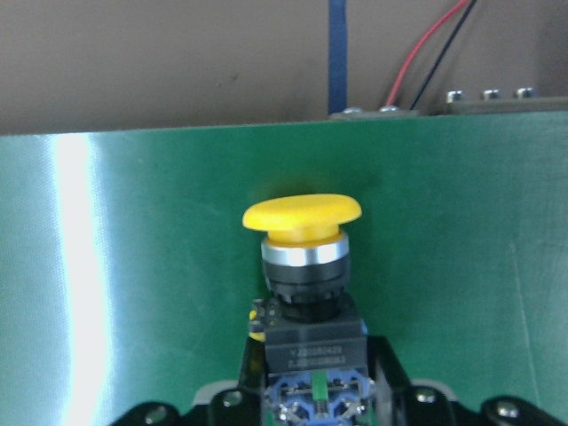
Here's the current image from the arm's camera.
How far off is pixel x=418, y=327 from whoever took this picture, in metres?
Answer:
about 0.171 metres
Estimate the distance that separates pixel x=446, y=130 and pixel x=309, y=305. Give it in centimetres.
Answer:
about 8.7 centimetres
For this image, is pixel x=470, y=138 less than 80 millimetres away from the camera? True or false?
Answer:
false
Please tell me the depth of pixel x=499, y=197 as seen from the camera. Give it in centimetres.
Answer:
about 16.6 centimetres
